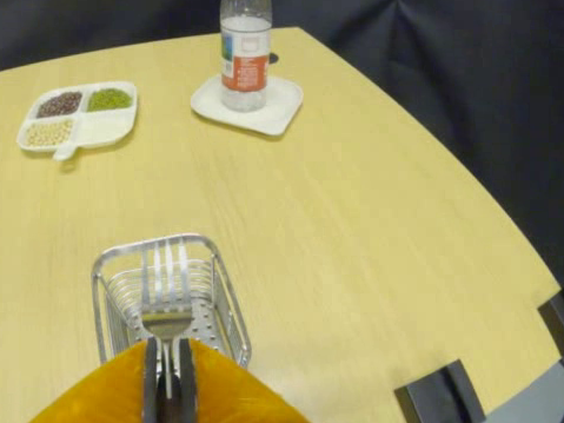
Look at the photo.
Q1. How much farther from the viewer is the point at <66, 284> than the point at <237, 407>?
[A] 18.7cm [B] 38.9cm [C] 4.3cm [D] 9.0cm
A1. [A] 18.7cm

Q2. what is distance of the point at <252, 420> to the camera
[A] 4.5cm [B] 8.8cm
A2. [B] 8.8cm

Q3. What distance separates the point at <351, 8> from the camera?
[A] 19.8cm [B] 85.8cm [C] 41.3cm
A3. [B] 85.8cm

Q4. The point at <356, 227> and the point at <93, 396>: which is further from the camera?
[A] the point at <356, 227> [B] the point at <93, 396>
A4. [A] the point at <356, 227>

